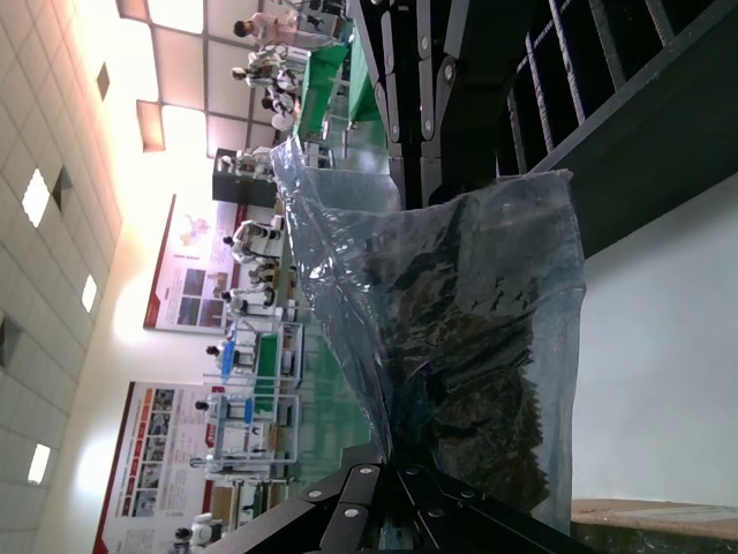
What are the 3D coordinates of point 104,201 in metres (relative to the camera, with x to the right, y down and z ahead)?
(-3.971, -1.115, 6.819)

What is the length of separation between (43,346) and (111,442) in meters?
1.81

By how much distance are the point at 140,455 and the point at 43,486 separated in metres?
1.17

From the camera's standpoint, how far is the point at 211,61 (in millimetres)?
7010

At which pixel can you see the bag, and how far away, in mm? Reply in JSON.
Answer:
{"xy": [461, 313], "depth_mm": 171}

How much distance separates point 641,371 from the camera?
42.1cm

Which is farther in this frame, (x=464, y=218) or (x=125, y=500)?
(x=125, y=500)

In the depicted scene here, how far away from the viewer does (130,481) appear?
629.0 centimetres

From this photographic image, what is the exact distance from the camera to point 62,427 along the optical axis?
627.5 centimetres

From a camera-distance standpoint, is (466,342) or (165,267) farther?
(165,267)

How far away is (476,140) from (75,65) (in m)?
6.92

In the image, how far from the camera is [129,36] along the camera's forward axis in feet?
21.49

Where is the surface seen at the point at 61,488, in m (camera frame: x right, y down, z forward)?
(-4.176, 2.934, 6.144)

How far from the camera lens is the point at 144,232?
7698 mm

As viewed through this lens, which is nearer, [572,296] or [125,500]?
[572,296]

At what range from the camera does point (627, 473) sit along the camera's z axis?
41.6 cm

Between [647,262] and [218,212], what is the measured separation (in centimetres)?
820.4

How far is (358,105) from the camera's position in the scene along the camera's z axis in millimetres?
1836
